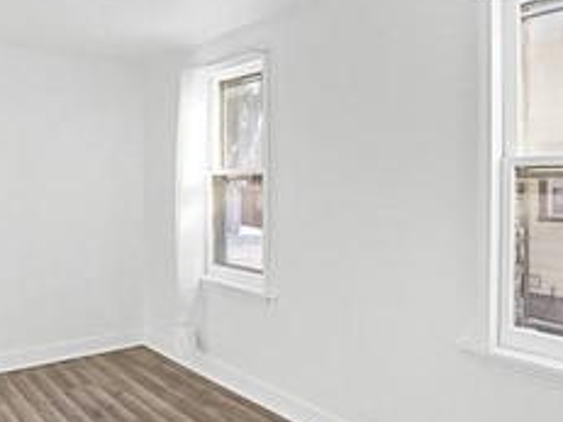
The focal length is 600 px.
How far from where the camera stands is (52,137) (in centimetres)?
464

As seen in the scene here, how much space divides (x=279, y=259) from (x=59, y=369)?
2020mm

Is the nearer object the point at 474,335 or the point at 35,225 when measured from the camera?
the point at 474,335

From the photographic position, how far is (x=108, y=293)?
4967mm

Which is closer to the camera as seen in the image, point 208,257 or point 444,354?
point 444,354

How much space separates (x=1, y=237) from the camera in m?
4.47

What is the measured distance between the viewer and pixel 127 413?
3654 millimetres

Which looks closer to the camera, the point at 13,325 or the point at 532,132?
the point at 532,132

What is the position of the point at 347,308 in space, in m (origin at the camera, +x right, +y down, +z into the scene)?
(0.35, 0.50, 3.15)

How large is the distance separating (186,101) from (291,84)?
43.2 inches

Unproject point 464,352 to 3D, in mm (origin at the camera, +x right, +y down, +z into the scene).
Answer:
(781, 598, 2563)

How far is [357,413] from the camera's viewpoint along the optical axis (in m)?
3.11

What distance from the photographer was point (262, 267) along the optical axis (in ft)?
12.9

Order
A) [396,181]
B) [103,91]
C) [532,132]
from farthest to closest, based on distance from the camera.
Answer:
[103,91], [396,181], [532,132]

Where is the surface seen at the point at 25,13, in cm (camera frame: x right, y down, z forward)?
(-150, -116, 357)

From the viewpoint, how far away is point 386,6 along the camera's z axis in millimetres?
2835

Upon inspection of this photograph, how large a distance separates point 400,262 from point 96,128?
2998 millimetres

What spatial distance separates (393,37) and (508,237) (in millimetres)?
1068

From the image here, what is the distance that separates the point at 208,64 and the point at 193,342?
1979mm

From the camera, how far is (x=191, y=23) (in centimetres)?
376

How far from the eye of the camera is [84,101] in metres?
4.76

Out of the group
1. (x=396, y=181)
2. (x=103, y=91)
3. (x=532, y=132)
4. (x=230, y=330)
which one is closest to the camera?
(x=532, y=132)

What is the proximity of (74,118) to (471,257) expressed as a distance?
339 cm
